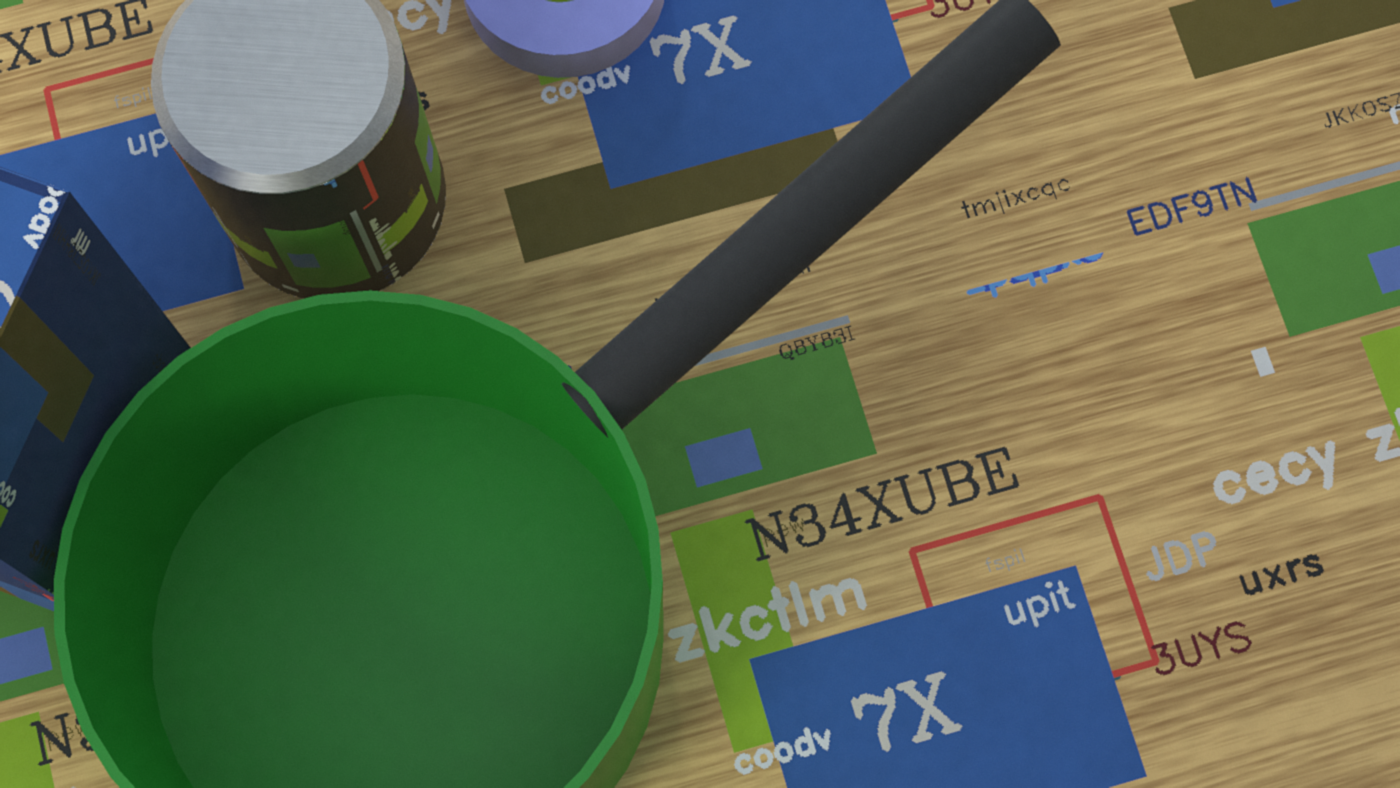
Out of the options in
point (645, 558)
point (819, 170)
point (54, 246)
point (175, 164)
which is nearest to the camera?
point (54, 246)

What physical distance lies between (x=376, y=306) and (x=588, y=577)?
12.1 cm

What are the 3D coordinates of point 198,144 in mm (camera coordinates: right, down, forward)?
(-144, -72, 667)

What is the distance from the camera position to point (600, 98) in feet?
2.583

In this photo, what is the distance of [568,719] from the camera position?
0.727 meters

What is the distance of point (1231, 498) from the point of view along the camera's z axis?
74.7 cm

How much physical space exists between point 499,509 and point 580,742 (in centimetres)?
7.9

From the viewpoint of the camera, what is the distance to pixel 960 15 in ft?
2.604

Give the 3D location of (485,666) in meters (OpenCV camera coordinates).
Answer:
(-0.068, 0.086, 0.731)

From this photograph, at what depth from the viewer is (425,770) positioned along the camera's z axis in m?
0.723

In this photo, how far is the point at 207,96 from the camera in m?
0.671

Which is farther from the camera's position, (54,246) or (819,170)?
(819,170)

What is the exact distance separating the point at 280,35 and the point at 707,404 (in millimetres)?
184

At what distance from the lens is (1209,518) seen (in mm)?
745

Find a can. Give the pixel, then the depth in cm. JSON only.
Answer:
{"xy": [303, 138], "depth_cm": 66.7}

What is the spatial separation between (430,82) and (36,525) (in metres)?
0.223

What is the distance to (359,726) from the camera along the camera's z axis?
0.727 metres

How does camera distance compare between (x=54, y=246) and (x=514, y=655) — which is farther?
(x=514, y=655)
